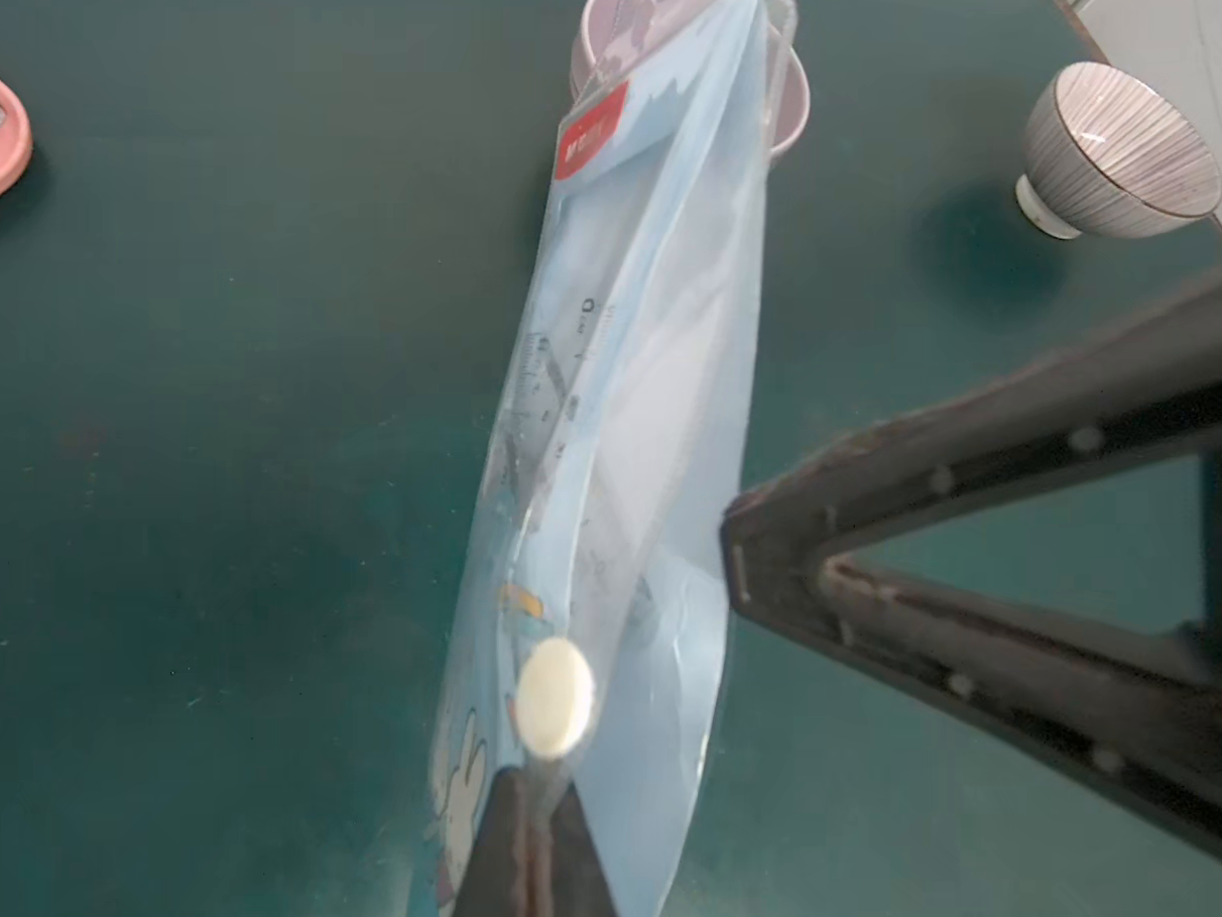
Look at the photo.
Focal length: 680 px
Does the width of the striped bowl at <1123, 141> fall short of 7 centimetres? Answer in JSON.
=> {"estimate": false}
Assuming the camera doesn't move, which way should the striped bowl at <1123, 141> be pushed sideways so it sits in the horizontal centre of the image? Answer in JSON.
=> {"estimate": "left"}
